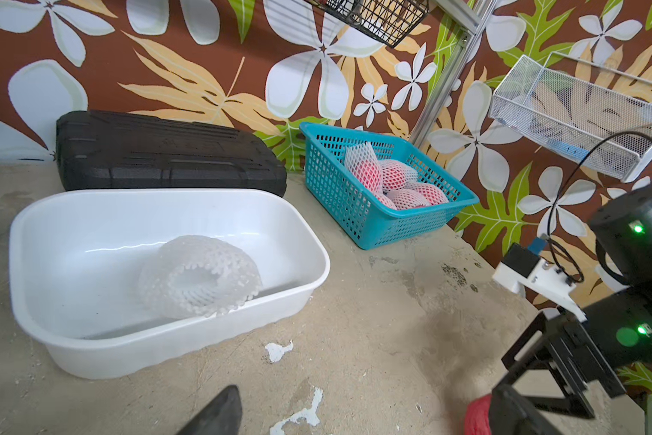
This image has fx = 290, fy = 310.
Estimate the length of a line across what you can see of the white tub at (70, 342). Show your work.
Actual span ≈ 16.5 cm
Edge pixels: (168, 189), (170, 358)
Span in pixels = √((170 − 168)² + (358 − 189)²) = 169 px
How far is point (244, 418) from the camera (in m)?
0.25
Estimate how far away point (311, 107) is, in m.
0.57
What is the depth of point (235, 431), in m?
0.09
